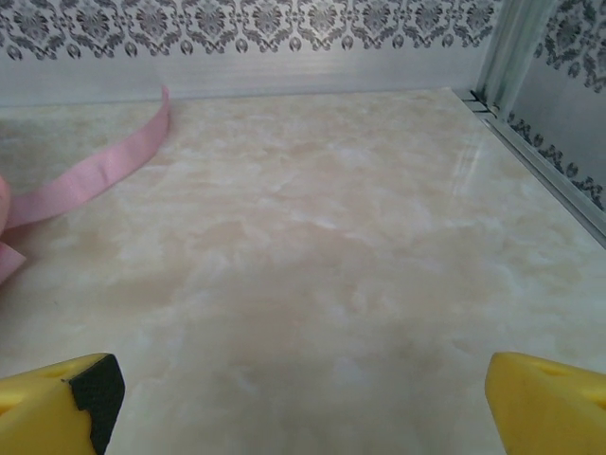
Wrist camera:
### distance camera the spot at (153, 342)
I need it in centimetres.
~19.3 cm.

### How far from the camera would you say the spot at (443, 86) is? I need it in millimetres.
~468 mm.

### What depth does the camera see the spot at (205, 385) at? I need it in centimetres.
~17.7 cm.

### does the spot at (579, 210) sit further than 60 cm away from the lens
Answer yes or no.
No.

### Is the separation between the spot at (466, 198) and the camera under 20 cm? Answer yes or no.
No.

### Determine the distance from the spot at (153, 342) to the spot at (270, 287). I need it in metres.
~0.069 m.

